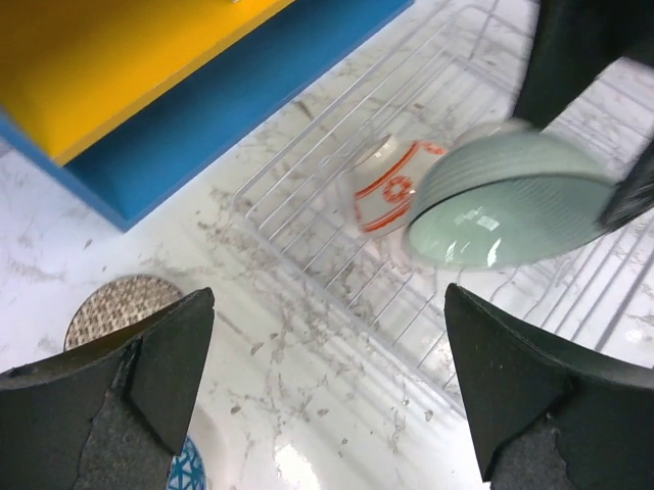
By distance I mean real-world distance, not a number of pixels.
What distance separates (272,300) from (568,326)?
1.036 ft

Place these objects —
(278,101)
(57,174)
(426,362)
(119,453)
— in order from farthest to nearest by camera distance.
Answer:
1. (278,101)
2. (426,362)
3. (57,174)
4. (119,453)

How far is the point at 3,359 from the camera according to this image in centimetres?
40.4

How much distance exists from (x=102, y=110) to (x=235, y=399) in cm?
29.0

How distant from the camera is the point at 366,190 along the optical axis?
0.36 metres

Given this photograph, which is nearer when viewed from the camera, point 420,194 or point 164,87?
point 420,194

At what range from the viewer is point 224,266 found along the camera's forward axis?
0.44 metres

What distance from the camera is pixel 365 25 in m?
0.55

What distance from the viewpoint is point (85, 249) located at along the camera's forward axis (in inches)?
17.52

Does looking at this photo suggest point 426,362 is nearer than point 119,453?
No

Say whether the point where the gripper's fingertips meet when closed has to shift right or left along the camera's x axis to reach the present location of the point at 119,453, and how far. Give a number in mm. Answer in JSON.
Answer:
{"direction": "left", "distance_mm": 43}

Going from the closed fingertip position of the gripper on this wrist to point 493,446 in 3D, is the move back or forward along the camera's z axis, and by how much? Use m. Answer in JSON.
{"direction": "back", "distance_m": 0.045}

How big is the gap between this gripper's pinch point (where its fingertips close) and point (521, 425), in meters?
0.08

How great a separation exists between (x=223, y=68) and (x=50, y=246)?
29.8cm

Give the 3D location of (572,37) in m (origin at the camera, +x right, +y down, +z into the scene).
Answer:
(0.122, -0.107, 0.202)

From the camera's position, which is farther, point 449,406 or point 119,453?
point 449,406

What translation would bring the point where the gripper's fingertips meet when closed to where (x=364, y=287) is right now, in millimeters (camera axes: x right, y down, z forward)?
(35, 25, 282)

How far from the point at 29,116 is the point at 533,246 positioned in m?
0.40

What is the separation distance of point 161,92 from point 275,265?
20.2 centimetres

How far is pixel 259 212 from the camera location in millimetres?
463

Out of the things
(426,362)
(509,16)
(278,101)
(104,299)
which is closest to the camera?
(104,299)

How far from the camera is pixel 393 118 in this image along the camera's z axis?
0.51 meters

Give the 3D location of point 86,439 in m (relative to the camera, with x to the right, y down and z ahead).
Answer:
(-0.045, 0.036, 0.073)

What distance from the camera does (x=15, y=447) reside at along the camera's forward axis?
59mm

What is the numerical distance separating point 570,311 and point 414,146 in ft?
0.83

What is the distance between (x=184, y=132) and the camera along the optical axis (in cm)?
48.5

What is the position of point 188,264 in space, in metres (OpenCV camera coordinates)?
(-0.159, 0.020, 0.440)
